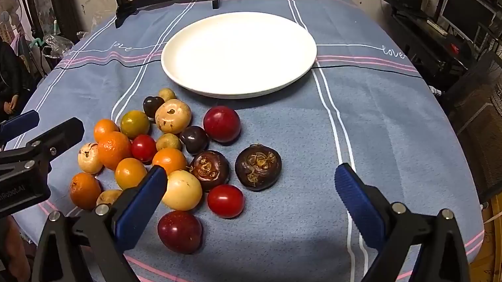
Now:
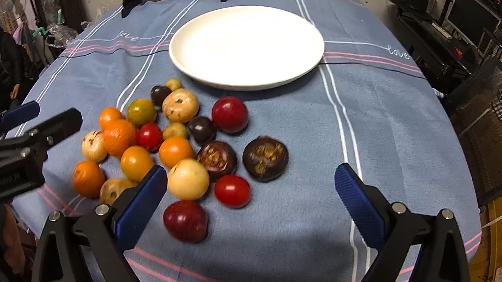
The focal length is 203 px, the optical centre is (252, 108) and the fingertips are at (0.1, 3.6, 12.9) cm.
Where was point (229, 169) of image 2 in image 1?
[222, 179]
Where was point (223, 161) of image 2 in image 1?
[216, 171]
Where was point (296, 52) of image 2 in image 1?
[289, 57]
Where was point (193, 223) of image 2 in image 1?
[186, 234]
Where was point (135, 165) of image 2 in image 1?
[129, 176]
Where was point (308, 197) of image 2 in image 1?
[303, 205]
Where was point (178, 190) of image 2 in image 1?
[171, 201]
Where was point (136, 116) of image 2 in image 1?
[129, 128]
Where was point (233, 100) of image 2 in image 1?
[224, 109]
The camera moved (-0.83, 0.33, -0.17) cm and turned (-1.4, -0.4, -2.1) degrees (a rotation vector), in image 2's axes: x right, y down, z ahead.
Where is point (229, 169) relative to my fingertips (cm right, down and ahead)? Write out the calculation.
In image 1: (222, 179)
Lens distortion: small
Corrected for the turn = (222, 179) rotated by (1.4, 0.4, 2.1) degrees = (221, 172)
Shift in x = 221 - 229 = -8 px, too small to triangulate
Depth by eye: about 18.6 cm
Right of the camera: about -2.1 cm
Down from the camera: about 5.8 cm
From the fingertips = (right, down, depth) - fingertips = (-2.1, 5.8, 18.6) - (0.1, 3.6, 12.9) = (-2.2, 2.2, 5.7) cm
Between the fingers? no
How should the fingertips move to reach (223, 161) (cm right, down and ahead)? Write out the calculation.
In image 1: (216, 171)
Lens distortion: small
Corrected for the turn = (216, 171) rotated by (1.4, 0.4, 2.1) degrees = (216, 164)
Shift in x = 216 - 223 = -7 px, too small to triangulate
Depth by eye: about 18.7 cm
Right of the camera = (x - centre x) * depth / focal length = (223 - 252) * 18.7 / 203 = -2.7 cm
Down from the camera = (y - centre y) * depth / focal length = (161 - 108) * 18.7 / 203 = 4.9 cm
From the fingertips = (right, down, depth) - fingertips = (-2.7, 4.9, 18.7) - (0.1, 3.6, 12.9) = (-2.8, 1.3, 5.8) cm
Between the fingers? no
